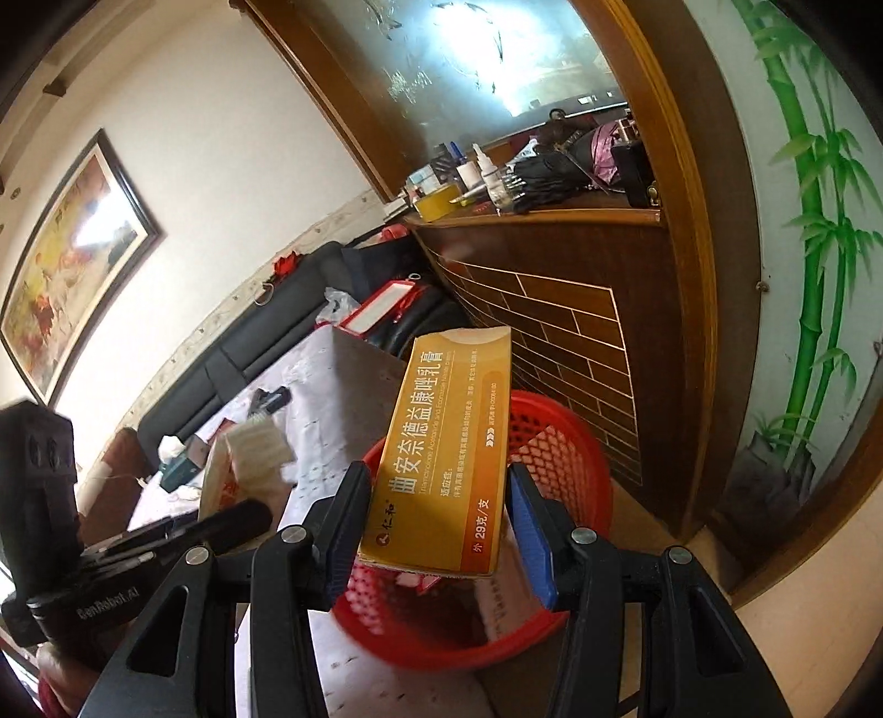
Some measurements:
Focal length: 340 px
In the real world, how wide is the yellow cardboard box in metres? Number only.
=> 0.044
Seen from the camera, which is farther off, the yellow cardboard box or the red basket?
=> red basket
Report the point-to-point distance between the yellow cardboard box at [436, 500] and the red basket at [406, 629]. Use metres. Number only.
=> 0.151
